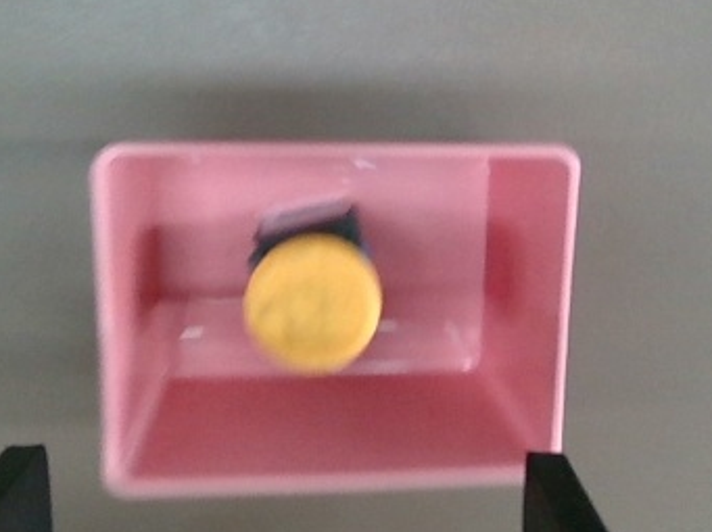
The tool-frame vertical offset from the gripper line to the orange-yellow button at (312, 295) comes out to 2 cm up.
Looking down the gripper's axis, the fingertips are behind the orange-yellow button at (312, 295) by 7 cm.
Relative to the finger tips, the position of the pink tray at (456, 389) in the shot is higher.
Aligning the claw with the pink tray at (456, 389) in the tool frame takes 5 cm to the right and 4 cm down.
